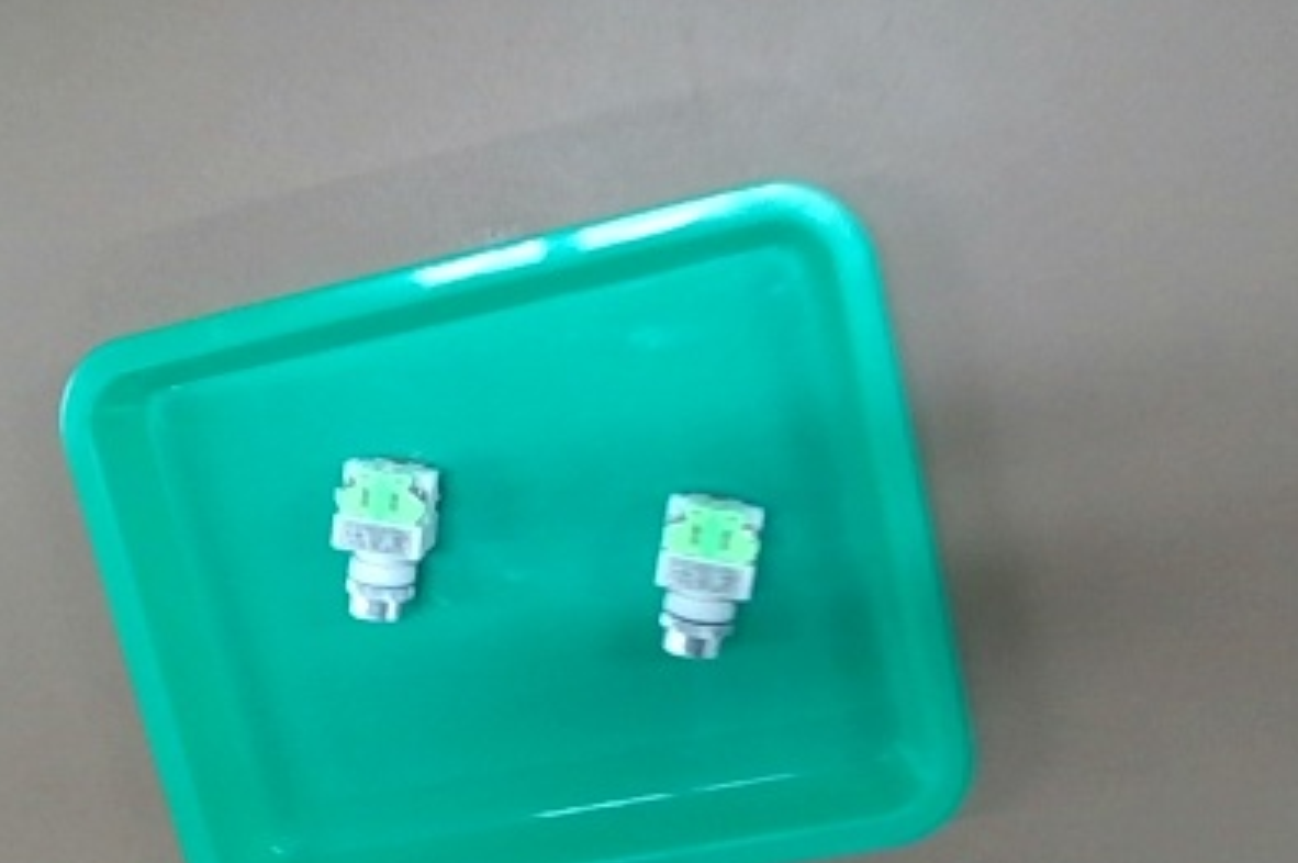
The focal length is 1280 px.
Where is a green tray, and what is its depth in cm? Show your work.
Location: (172, 634)
Edges: (128, 665), (923, 495)
Size in the image = sqrt((923 - 128)**2 + (665 - 495)**2) = 813 px
Physical size ~ 32.9 cm
Distance = focal length * physical size / size in the image = 1280 * 32.9 / 813 = 51.8 cm
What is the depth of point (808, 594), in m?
0.521
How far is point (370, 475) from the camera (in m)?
0.506
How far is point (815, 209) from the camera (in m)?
0.471
